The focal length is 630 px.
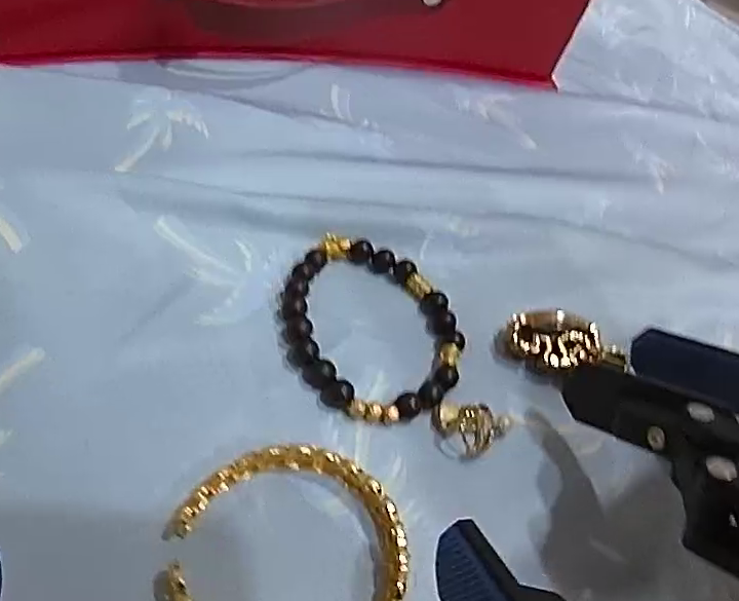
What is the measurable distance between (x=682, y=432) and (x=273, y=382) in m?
0.110

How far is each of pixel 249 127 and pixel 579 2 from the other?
20.6cm

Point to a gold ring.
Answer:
(469, 429)

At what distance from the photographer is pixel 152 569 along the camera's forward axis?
130 mm

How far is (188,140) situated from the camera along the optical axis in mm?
239

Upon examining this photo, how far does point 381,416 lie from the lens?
0.172m

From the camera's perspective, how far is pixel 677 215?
0.988 feet

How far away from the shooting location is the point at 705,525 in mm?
108

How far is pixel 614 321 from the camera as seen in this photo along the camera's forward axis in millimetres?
227

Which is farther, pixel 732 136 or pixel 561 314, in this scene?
pixel 732 136

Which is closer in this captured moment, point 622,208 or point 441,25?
point 622,208

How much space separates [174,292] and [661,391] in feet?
0.471

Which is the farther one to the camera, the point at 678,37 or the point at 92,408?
the point at 678,37

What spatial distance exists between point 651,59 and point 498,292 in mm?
364

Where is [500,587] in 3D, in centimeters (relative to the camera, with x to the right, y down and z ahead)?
(2.3, 4.4, 9.3)

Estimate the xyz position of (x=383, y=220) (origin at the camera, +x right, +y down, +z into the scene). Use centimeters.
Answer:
(0.6, -2.9, 22.8)

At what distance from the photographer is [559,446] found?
7.23 inches

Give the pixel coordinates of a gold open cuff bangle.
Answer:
(285, 571)

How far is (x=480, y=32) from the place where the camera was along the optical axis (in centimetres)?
32.7
